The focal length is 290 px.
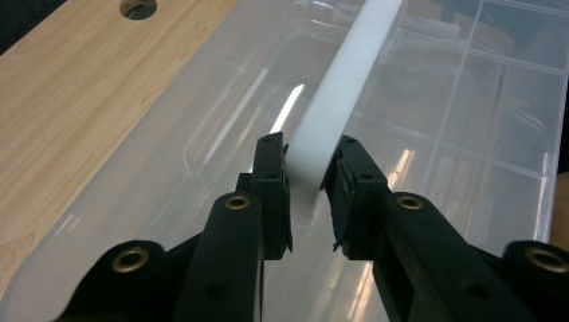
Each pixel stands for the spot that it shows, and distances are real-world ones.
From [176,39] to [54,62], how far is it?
0.486 feet

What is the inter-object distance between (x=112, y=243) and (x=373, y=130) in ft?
0.997

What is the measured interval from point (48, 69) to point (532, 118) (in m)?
0.596

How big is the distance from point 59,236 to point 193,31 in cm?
29.1

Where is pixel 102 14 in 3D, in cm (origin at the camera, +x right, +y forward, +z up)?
(-24.5, 38.9, 19.9)

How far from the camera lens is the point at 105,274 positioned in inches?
2.20

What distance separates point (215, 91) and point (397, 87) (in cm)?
22.8

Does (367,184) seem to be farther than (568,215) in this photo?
No

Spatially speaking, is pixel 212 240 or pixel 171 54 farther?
pixel 171 54

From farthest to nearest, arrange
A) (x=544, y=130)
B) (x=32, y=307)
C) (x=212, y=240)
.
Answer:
(x=544, y=130) → (x=32, y=307) → (x=212, y=240)

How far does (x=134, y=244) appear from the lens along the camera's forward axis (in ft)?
0.207

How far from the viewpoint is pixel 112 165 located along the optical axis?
315 mm

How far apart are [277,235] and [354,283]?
24.3 cm

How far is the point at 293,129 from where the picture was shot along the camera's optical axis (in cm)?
35.2

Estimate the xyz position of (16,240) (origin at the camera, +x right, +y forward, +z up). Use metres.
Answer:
(-0.259, 0.280, -0.077)

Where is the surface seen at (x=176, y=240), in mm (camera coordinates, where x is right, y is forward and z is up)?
(-109, 292, -80)

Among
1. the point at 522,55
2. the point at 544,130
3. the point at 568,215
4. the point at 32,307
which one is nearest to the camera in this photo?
the point at 32,307

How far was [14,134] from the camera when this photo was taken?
12.50 inches

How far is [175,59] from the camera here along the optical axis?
0.373m

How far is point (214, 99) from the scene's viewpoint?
35.7 centimetres

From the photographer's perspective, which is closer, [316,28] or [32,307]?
[32,307]

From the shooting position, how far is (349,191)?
86 mm

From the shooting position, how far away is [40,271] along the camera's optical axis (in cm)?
27.2
